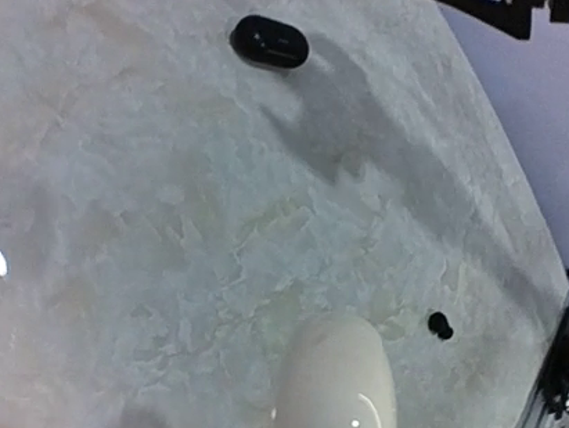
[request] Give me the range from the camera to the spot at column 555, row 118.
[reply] 65 cm
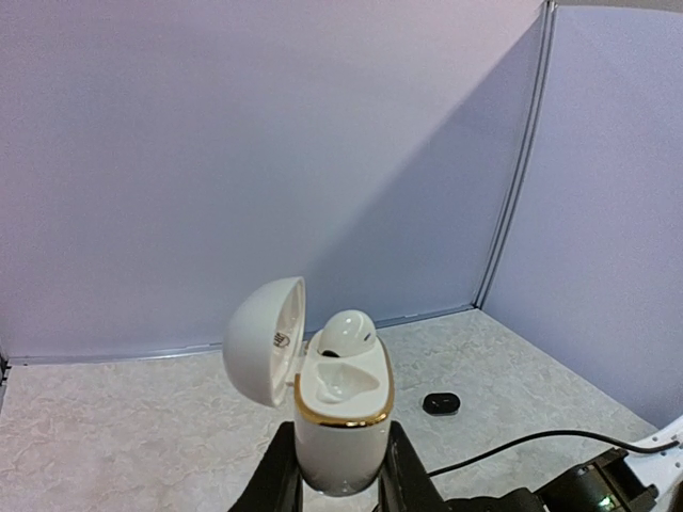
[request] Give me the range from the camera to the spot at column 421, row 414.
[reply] 55 cm
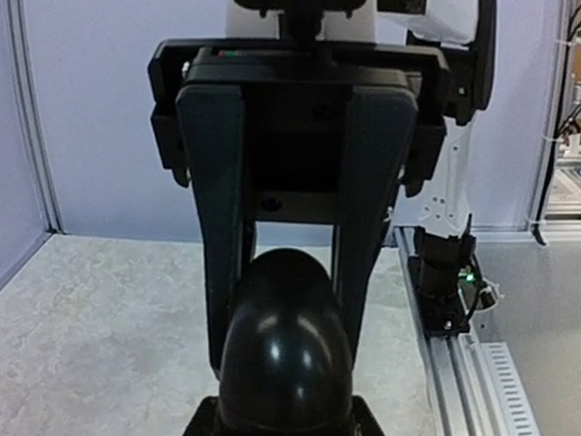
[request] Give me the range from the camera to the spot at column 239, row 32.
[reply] 15 cm
